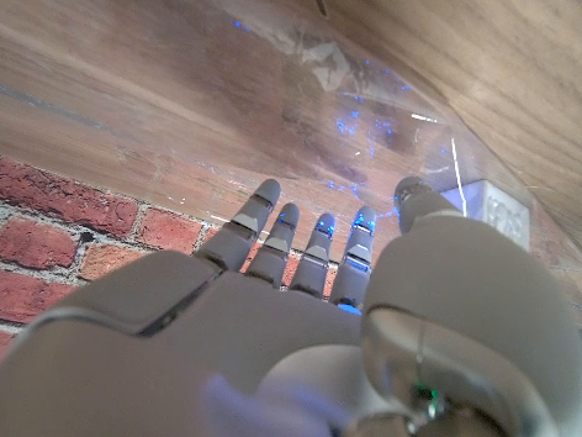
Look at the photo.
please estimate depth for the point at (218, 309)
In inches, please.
It's about 2.6 inches away.
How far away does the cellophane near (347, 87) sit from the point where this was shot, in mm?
That's 115 millimetres.
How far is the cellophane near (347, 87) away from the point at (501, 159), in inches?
The distance is about 3.6 inches.
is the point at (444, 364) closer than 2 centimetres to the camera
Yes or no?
no
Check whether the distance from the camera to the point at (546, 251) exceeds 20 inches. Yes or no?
no
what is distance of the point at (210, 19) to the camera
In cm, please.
Roughly 11.5 centimetres from the viewpoint.
